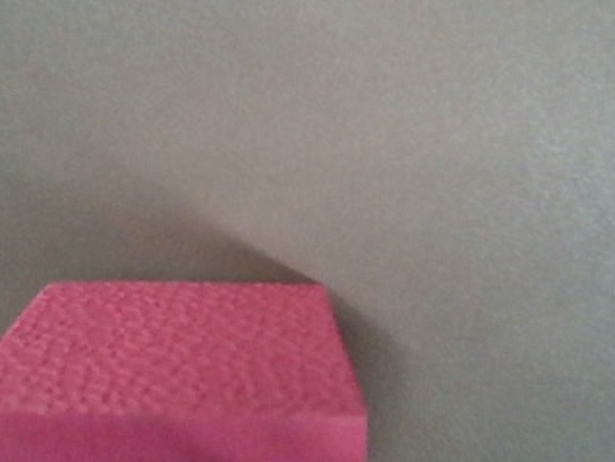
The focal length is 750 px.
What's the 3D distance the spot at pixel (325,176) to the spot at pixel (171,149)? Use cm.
3.3
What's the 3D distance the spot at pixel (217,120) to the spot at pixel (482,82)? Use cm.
5.4
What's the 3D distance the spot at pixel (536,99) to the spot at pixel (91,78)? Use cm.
9.0
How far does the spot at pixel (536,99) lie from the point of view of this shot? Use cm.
15.3
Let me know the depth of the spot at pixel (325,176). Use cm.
15.7
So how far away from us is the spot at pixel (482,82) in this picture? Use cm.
15.3
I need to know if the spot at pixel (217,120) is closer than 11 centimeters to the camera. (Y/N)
N
